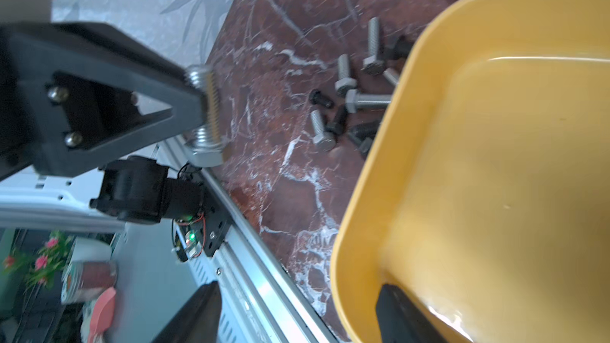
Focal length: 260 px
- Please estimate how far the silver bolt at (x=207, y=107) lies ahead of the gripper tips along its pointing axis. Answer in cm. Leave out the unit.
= 6.4
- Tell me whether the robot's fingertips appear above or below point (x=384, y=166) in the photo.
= below
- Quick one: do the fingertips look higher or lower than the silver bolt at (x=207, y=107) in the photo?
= lower
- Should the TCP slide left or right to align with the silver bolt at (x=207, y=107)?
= left
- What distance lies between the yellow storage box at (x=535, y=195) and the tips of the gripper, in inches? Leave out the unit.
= 7.3
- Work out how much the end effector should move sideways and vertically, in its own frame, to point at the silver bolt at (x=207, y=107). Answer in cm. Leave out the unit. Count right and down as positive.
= -4.6, -4.6
